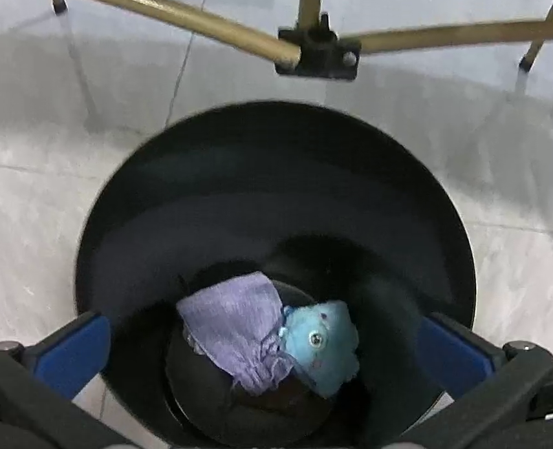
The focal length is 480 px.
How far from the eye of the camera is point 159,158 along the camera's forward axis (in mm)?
290

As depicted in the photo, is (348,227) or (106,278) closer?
(106,278)

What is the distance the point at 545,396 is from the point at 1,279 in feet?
1.852

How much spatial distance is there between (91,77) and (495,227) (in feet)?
1.987

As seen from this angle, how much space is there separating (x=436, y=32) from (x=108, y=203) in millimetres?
214

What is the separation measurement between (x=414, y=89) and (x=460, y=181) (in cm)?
16.7

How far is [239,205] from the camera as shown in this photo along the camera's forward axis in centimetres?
38.1

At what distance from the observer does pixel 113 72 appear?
2.162ft

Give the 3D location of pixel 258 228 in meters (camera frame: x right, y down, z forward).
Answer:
(-0.016, 0.003, 0.416)

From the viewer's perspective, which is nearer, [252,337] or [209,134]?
[209,134]

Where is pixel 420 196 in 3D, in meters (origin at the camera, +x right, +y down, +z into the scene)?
(0.090, -0.017, 0.294)

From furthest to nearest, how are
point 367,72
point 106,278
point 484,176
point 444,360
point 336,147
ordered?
point 367,72, point 484,176, point 336,147, point 106,278, point 444,360

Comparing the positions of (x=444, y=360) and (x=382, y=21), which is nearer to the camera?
(x=444, y=360)

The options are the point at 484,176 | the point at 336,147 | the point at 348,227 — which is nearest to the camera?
the point at 336,147

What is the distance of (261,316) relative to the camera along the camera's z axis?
45.5cm

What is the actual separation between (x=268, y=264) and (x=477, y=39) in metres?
0.304

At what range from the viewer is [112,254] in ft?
0.943

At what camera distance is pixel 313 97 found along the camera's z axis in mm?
662

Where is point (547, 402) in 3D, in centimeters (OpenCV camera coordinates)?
(5.5, 3.7, 8.3)

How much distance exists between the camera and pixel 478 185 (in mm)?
619

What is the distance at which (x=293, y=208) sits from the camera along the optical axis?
38.4cm

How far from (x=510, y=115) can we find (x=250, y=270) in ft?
1.622

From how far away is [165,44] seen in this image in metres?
0.691
